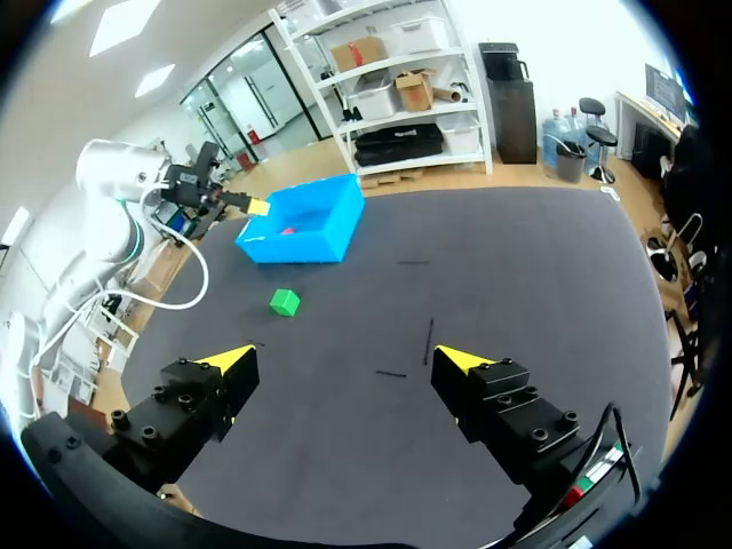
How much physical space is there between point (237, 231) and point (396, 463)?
68.4cm

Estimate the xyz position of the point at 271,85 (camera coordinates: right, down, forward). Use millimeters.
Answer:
(-1290, -2876, 2879)

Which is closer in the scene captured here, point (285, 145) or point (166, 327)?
point (166, 327)

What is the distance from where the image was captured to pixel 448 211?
38.7cm

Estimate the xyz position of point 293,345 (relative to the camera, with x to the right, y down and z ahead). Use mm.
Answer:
(-86, 114, 327)

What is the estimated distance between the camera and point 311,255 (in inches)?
16.09

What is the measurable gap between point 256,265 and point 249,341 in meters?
0.187

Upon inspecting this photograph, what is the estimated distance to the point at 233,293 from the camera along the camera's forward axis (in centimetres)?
46.5

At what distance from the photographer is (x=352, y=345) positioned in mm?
295

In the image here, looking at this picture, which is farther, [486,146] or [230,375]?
[486,146]

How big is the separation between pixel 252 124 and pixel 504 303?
455.9 cm

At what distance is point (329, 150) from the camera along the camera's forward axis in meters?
2.892

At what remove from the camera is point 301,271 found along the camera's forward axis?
0.427 meters

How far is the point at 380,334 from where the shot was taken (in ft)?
0.955

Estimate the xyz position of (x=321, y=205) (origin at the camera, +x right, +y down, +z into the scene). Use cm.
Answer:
(-6.8, -13.4, 51.5)

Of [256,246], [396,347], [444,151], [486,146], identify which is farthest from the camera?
[444,151]

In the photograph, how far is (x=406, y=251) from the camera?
36.5 cm

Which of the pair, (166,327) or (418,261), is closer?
(418,261)

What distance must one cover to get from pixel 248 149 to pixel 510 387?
15.349 ft

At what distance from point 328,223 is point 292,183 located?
2468mm

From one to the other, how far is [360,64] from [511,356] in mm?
1807

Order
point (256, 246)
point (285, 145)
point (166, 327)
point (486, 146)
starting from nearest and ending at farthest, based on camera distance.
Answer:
point (256, 246) → point (166, 327) → point (486, 146) → point (285, 145)

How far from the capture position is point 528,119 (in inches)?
44.93
